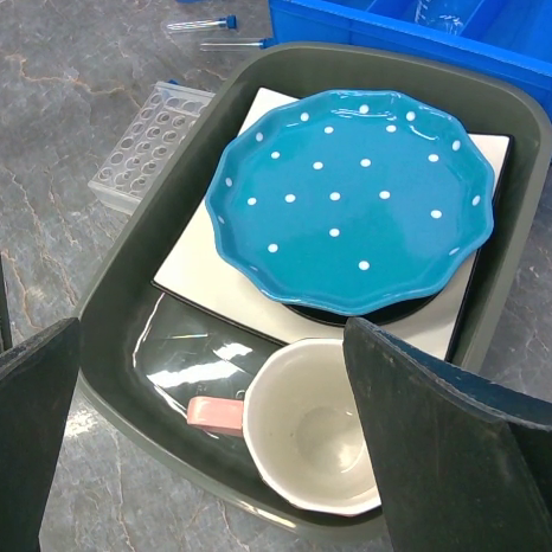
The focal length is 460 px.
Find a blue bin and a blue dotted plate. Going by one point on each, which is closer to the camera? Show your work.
Blue bin: pixel (530, 36), depth ≈ 42.4 cm
Blue dotted plate: pixel (347, 201), depth ≈ 33.8 cm
Comparison: 33.8 < 42.4
Answer: blue dotted plate
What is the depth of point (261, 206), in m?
0.354
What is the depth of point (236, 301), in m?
0.341
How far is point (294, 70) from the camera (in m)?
0.418
